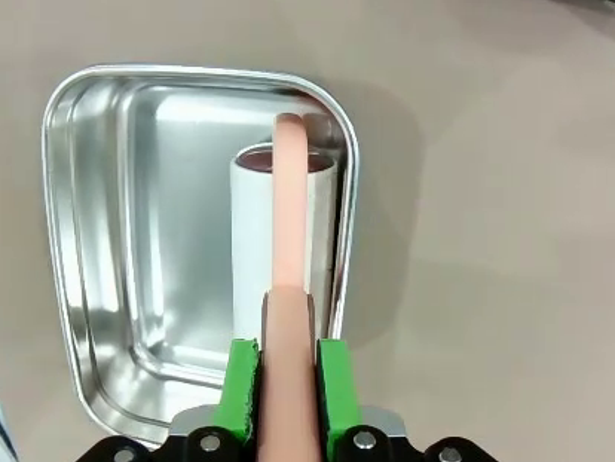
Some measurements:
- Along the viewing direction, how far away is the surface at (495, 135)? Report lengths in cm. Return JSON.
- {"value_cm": 23.1}
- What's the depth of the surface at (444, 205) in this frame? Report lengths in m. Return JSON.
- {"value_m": 0.246}
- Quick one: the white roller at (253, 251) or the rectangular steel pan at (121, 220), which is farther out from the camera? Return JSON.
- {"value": "rectangular steel pan"}
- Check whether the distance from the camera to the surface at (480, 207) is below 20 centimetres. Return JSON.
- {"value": false}
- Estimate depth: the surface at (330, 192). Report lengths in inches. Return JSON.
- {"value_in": 8.0}
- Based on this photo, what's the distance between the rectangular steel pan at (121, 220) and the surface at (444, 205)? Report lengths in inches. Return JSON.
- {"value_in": 6.3}
